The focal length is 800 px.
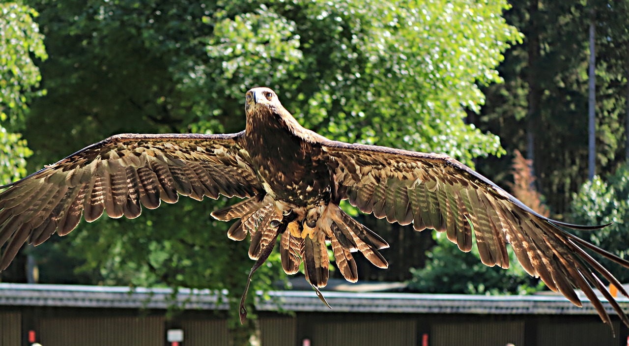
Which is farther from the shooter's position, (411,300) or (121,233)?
(411,300)

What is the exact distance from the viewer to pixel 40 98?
45.0 feet

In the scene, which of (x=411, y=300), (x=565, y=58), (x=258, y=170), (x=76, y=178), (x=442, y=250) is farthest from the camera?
(x=565, y=58)

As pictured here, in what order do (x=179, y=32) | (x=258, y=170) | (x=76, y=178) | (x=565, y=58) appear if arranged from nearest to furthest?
(x=258, y=170), (x=76, y=178), (x=179, y=32), (x=565, y=58)

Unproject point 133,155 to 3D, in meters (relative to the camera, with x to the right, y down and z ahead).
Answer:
(-1.42, -0.14, 6.27)

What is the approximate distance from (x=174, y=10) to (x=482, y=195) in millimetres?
8273

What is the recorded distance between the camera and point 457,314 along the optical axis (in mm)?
15875

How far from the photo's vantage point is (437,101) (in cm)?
1270

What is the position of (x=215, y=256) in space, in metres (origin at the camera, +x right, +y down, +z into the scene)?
(-1.55, 1.31, 12.51)

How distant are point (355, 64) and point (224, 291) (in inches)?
213

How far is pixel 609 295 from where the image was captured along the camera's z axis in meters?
4.25

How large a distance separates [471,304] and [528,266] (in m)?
11.0

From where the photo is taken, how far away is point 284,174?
517 centimetres

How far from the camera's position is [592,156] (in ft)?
79.1

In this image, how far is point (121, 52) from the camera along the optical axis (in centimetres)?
1323

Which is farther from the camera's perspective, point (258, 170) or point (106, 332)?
point (106, 332)

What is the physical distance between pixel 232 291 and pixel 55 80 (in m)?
4.60

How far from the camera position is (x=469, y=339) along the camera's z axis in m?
16.0

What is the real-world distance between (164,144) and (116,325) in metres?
10.7

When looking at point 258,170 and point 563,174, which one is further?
point 563,174

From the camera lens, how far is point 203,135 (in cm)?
573

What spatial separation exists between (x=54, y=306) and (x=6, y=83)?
6182 millimetres

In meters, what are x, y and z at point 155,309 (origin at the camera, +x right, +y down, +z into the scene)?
(-3.18, 2.73, 15.90)
